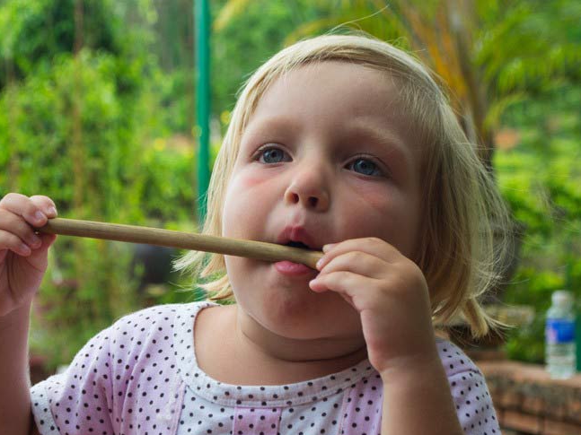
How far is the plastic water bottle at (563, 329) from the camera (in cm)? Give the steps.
Edge pixels: (559, 289), (561, 379)
Physical span ≈ 29.2 cm
Span in pixels = √((561 - 559)² + (379 - 289)²) = 90 px
Focal length ≈ 880 px
Depth = focal length × physical span / span in pixels = 880 × 29.2 / 90 = 285.5 cm
